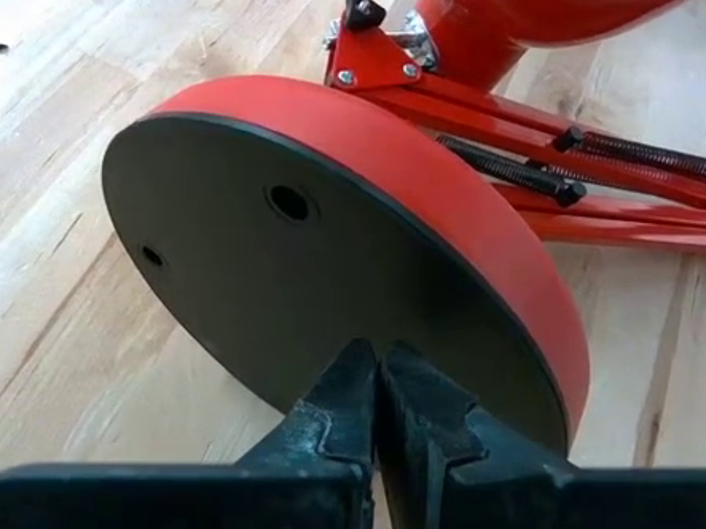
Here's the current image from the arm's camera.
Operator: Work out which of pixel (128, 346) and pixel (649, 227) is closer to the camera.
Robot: pixel (128, 346)
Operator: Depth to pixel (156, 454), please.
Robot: 0.198 m
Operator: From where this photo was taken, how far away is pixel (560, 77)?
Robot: 0.331 m
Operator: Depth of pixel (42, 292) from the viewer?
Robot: 0.215 m
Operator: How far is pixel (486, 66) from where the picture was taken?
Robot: 0.178 m
